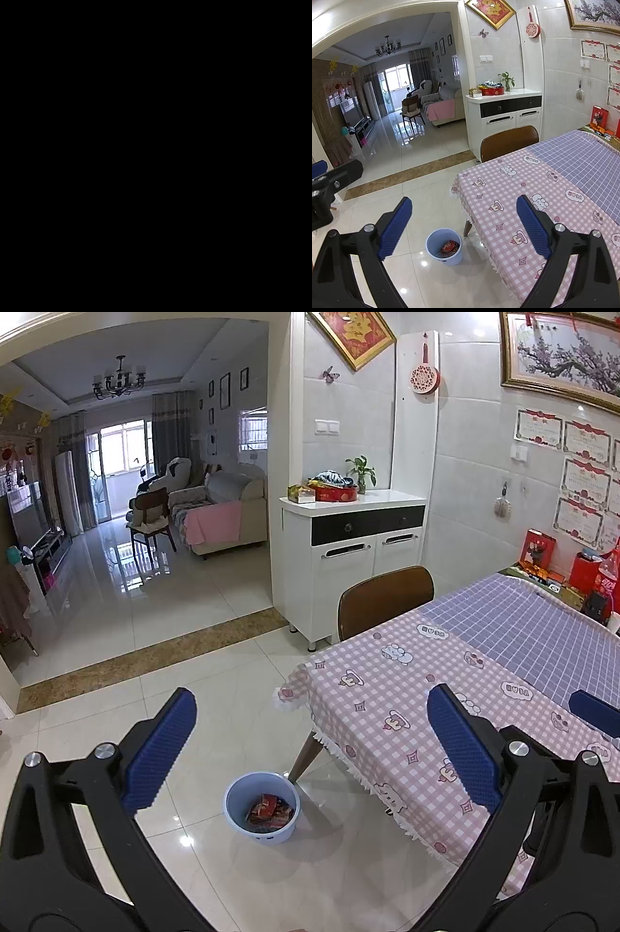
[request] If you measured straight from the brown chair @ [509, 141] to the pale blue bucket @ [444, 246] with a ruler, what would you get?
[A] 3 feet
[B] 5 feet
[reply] A
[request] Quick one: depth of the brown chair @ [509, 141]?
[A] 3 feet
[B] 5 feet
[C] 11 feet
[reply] A
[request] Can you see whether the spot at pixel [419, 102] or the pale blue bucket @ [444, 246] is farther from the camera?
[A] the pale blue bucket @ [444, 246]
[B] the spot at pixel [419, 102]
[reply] B
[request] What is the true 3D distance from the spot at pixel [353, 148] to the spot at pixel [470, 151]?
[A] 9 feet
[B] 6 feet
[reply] A
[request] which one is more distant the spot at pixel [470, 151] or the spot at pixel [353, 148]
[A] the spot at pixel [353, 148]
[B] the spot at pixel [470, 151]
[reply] A
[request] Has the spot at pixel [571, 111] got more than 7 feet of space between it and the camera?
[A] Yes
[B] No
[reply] B
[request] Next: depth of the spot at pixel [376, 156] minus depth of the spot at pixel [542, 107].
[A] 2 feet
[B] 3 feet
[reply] B
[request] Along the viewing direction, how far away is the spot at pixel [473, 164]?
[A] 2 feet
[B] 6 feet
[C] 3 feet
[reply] B
